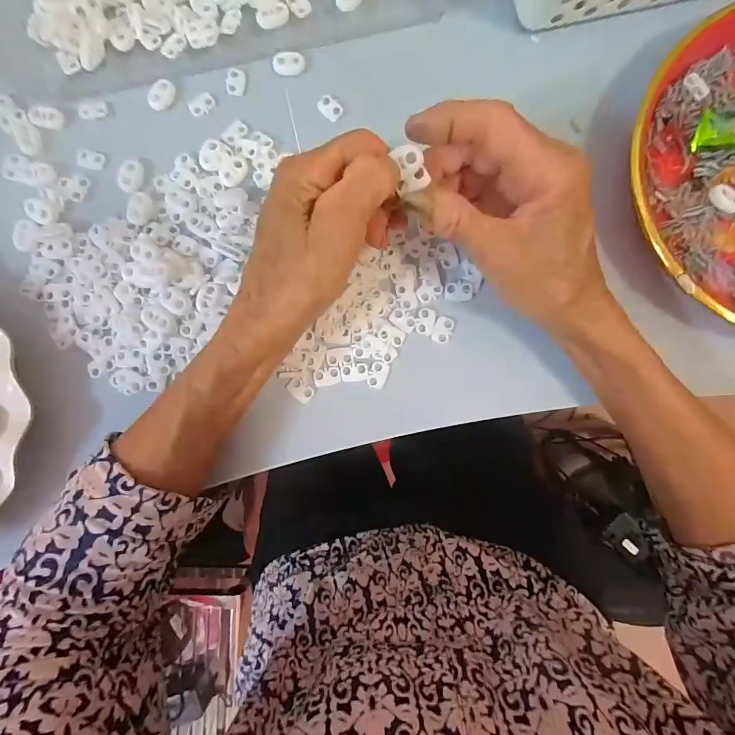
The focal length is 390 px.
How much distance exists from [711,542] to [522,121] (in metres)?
0.260

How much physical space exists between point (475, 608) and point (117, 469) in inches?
10.85

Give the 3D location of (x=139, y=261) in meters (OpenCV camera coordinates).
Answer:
(-0.151, -0.070, 0.259)

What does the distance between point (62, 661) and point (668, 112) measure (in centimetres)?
48.2

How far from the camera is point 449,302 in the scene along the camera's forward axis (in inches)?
10.50

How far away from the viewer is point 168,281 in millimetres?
256

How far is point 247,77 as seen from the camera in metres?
0.276

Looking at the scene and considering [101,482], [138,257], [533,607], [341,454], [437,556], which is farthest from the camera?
[341,454]

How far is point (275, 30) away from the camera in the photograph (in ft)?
0.889

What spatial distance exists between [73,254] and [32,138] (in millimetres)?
86

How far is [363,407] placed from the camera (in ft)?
0.871

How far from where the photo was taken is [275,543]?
433 mm

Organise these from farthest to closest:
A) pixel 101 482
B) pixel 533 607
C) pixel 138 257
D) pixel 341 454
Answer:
pixel 341 454 > pixel 533 607 > pixel 138 257 > pixel 101 482

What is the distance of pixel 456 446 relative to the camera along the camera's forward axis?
1.725ft

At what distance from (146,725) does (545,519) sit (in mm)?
434

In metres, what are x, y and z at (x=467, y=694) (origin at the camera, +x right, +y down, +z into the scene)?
(0.057, 0.185, 0.221)

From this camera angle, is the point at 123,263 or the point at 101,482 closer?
the point at 101,482

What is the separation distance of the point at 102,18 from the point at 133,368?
234 mm

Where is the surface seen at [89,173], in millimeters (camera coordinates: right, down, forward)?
(-192, -134, 270)

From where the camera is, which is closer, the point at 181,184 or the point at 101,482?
the point at 101,482

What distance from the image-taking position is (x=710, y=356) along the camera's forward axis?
26.6cm

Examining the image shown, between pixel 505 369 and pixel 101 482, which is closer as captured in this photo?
pixel 101 482

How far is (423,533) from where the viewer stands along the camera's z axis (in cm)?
35.8
